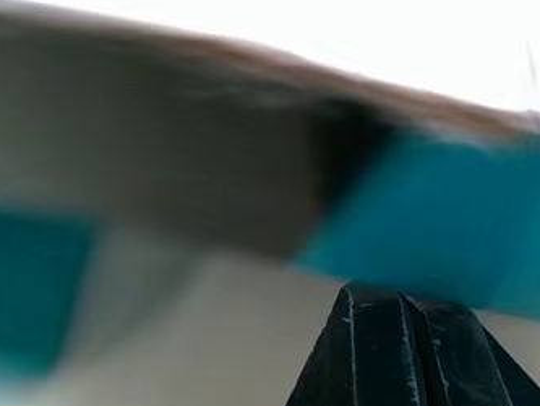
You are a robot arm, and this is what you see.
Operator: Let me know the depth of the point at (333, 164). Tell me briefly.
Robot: Depth: 0.070m.
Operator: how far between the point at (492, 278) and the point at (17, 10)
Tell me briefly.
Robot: Around 0.061m, point to point.
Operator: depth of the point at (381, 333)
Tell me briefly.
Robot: I'd say 0.069m.
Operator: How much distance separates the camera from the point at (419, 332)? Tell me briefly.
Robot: The camera is 0.069m from the point at (419, 332).
